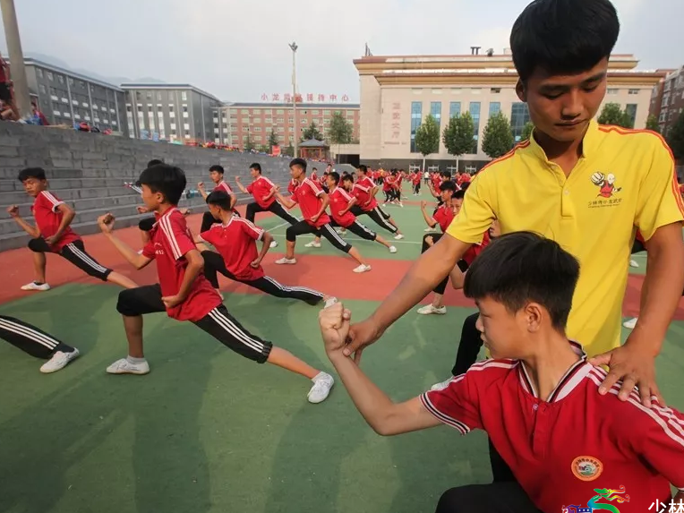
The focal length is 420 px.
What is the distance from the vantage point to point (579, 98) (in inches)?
48.5

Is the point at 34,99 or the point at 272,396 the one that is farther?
the point at 34,99

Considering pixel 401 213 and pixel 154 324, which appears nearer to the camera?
pixel 154 324

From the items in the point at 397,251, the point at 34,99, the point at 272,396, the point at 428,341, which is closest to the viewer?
the point at 272,396

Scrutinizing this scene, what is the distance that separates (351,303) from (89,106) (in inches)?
3398

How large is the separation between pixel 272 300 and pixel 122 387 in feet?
8.58

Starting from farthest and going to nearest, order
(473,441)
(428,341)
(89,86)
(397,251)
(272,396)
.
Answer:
(89,86) > (397,251) > (428,341) > (272,396) > (473,441)

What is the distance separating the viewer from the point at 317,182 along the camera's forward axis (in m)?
8.16

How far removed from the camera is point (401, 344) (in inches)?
177

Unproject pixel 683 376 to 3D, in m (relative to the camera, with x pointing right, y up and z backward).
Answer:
(3.23, -1.13, -3.68)

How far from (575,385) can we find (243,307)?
5027 mm

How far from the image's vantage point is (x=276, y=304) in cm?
588

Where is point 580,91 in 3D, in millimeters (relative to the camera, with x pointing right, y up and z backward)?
(716, 493, -1224)

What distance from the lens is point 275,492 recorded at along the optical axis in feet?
7.93

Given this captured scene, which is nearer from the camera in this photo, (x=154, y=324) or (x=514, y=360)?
(x=514, y=360)

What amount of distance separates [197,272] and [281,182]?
1076 inches

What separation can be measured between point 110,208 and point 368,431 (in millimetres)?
11611

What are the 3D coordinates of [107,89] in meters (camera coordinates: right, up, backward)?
(-41.02, 29.29, -79.32)

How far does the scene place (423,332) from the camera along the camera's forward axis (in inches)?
190

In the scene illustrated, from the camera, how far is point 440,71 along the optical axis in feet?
190

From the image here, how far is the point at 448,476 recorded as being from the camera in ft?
8.19

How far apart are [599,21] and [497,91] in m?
59.0

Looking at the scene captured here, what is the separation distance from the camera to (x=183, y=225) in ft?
11.5
